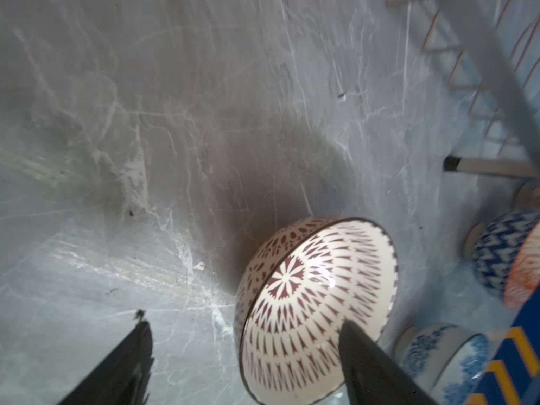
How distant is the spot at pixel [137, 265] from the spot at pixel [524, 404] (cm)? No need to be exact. Estimated: 81 cm.
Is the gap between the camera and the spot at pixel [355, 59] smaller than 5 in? No
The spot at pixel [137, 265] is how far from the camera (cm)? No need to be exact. Around 13 cm.
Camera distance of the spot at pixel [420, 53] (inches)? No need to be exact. The depth is 8 in.
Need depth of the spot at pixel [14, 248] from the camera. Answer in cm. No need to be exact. About 10 cm.
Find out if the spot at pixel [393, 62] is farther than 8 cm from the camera Yes
